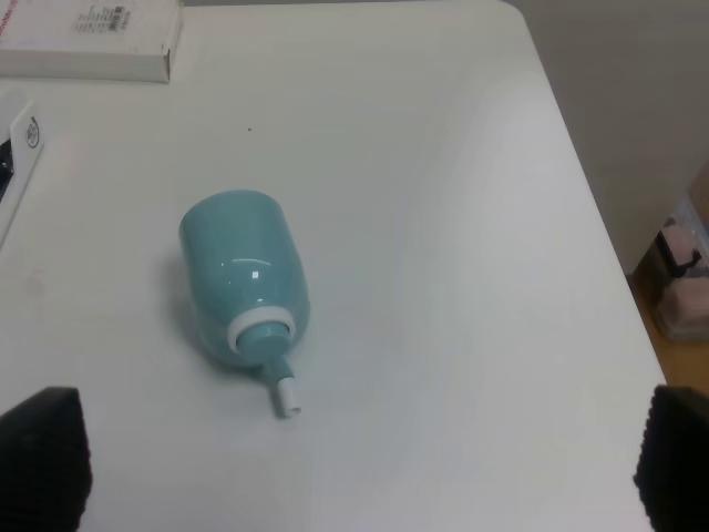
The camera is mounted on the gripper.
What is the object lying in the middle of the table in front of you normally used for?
It looks like a bottle with a spout, normally used for holding and dispensing a liquid such as soap or lotion.
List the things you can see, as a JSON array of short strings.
["bottle with a spout", "table", "flat box with a barcode label", "partly visible white and black object at the left edge", "clear container with pinkish items", "two black gripper fingers"]
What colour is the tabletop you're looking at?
The tabletop is white.
Does the teal bottle located at (245, 283) or the point at (52, 95) sit farther from the camera?
point at (52, 95)
Is distance camera to the point at (681, 264) smaller than 4 m?
Yes.
